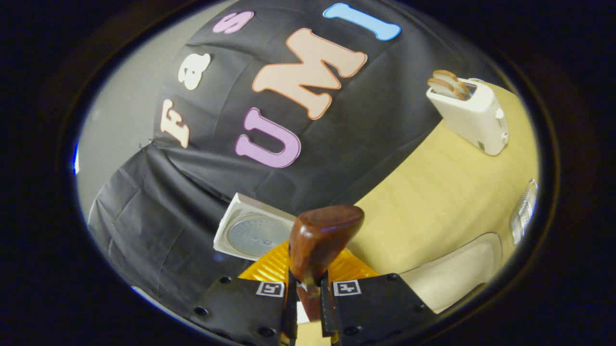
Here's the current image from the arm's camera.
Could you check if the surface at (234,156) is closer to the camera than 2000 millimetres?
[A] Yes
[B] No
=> A
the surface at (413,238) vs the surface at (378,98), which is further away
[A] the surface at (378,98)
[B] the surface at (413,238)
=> A
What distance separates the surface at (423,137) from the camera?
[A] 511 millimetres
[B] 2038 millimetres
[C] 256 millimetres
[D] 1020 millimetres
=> A
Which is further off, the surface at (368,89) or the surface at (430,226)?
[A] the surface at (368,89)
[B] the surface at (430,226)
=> A
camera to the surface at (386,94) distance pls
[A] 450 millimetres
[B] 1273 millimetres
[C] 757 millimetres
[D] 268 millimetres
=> A
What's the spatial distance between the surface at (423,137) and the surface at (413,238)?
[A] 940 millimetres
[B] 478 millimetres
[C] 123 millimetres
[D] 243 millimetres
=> B
